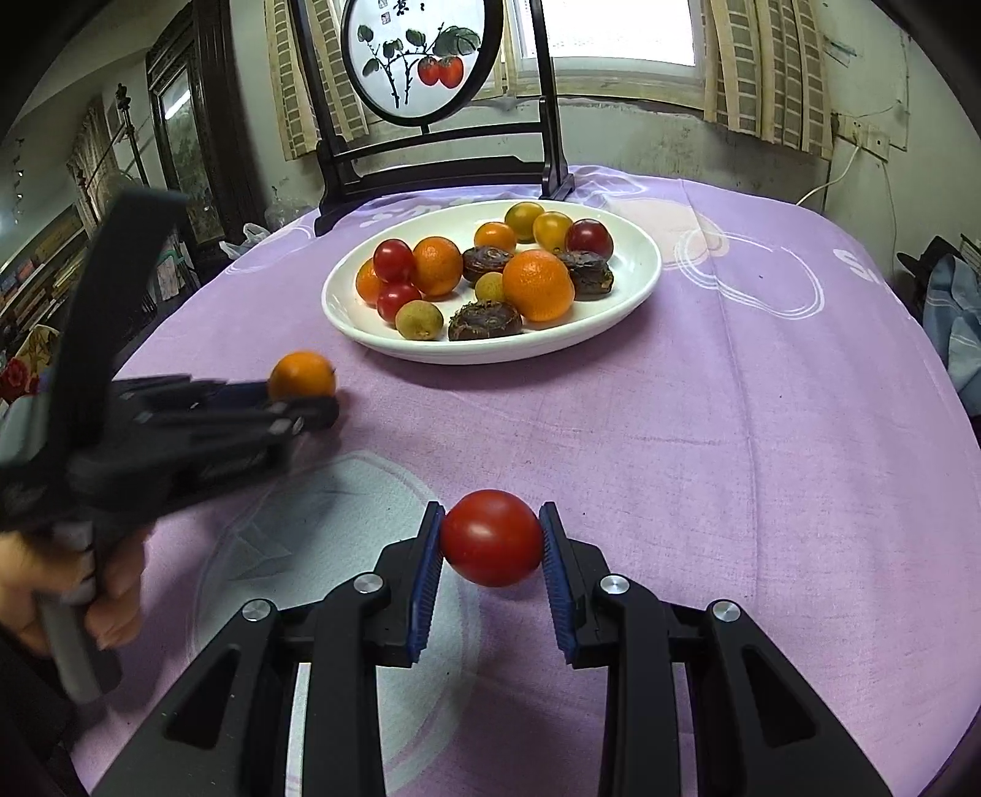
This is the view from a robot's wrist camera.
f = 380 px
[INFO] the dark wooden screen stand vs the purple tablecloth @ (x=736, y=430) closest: the purple tablecloth
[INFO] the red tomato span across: 3.1 centimetres
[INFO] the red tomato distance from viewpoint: 10.2 centimetres
